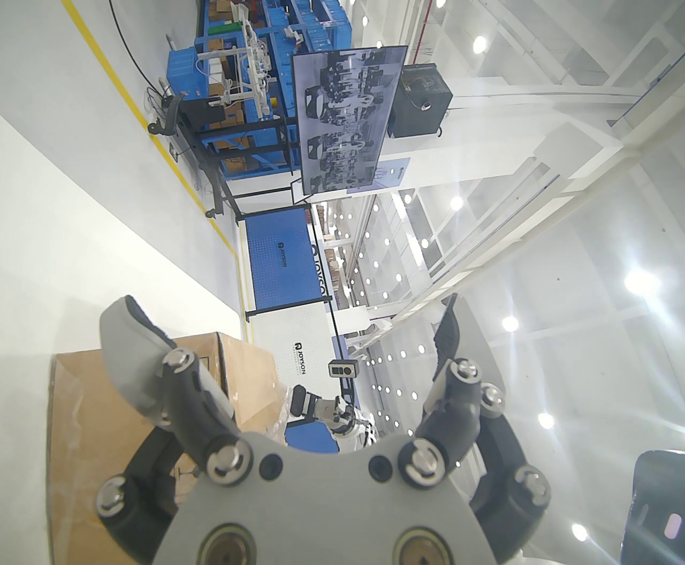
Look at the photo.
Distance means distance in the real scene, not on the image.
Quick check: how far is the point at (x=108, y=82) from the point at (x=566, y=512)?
roughly 7.2 m
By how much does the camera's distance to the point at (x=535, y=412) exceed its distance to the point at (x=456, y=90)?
roughly 1.0 m
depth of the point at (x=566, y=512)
roughly 3.6 m
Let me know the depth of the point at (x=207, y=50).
roughly 2.9 m
